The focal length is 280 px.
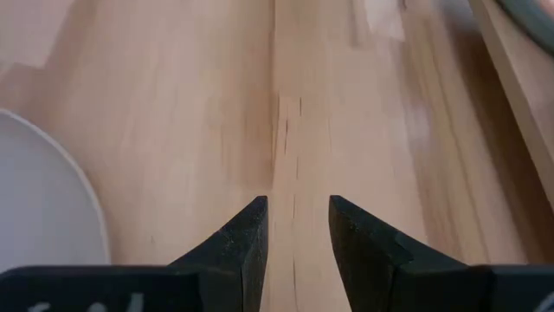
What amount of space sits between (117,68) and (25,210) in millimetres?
94

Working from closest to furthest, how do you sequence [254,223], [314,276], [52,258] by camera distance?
[254,223]
[52,258]
[314,276]

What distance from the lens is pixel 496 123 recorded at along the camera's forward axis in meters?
0.263

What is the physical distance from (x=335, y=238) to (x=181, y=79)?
147mm

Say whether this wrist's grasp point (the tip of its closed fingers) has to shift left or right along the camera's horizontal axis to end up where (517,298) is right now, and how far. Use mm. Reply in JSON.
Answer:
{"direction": "right", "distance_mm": 19}

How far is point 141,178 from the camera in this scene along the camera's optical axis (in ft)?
0.506

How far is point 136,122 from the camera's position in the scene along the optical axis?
0.545 ft

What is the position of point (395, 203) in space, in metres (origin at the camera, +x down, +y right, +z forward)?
(0.032, 0.083, 0.196)

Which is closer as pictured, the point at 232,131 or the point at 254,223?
the point at 254,223

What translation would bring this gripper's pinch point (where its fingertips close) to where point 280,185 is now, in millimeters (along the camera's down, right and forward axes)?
(-1, -8, 67)

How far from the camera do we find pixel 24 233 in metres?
0.131

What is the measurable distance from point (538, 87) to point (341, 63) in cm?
15.7

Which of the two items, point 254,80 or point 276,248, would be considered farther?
point 254,80

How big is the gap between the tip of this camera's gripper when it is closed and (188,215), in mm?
75

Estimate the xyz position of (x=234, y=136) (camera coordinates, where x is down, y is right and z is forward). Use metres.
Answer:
(-0.014, -0.027, 0.181)

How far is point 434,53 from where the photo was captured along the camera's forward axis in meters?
0.281

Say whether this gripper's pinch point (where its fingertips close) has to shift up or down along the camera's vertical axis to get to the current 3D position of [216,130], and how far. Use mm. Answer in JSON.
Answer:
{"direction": "up", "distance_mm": 36}

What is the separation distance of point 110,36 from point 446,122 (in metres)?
0.270

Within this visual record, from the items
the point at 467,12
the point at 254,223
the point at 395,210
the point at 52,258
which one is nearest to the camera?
the point at 254,223

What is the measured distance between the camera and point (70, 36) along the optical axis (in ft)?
0.576

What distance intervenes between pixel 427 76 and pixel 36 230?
30.8 cm

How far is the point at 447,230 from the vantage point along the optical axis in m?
0.199

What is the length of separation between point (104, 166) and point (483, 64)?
363 millimetres

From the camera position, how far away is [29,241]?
0.131 m

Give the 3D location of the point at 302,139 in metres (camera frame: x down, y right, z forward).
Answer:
(-0.013, 0.018, 0.195)

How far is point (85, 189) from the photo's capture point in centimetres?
13.8

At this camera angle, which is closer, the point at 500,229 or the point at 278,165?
the point at 278,165
